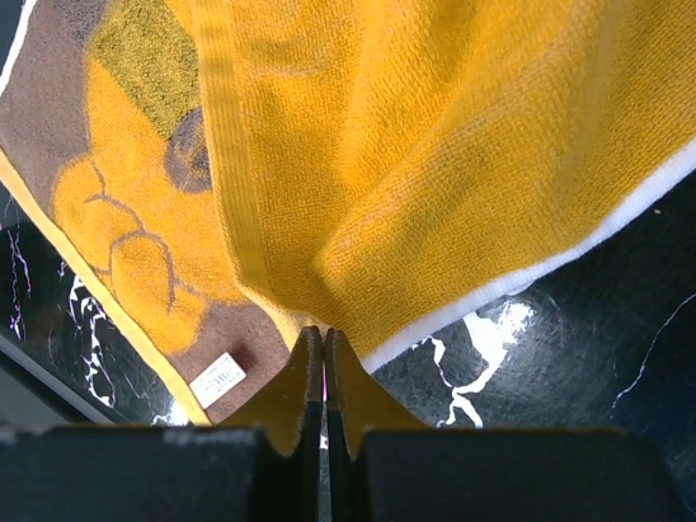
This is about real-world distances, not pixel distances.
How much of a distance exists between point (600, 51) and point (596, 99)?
1.2 cm

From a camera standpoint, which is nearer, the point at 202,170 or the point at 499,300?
the point at 499,300

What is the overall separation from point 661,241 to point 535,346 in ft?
0.18

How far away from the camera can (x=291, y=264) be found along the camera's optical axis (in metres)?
0.17

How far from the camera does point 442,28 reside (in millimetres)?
146

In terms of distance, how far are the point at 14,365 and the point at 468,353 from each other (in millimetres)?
344

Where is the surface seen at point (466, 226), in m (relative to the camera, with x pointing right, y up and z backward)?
(0.035, 0.010, -0.149)

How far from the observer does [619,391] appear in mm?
177

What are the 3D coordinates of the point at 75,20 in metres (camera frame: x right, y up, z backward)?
(-0.133, 0.117, -0.238)

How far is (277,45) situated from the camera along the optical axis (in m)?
0.17

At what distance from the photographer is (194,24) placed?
0.613ft

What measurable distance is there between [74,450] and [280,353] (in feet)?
0.68

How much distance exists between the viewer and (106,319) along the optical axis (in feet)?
0.97

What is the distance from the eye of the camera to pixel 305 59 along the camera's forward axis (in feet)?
0.56

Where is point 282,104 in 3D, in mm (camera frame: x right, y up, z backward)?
(-23, 55, -175)

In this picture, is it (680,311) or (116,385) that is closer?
(680,311)

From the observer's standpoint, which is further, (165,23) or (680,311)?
(165,23)

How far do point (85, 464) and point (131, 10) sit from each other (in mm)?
240

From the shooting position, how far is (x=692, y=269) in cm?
15.8

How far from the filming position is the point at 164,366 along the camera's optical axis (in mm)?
279

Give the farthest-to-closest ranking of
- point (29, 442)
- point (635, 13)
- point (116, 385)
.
1. point (116, 385)
2. point (635, 13)
3. point (29, 442)

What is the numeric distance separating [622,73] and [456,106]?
0.04 m

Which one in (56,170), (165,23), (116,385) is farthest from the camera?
(116,385)
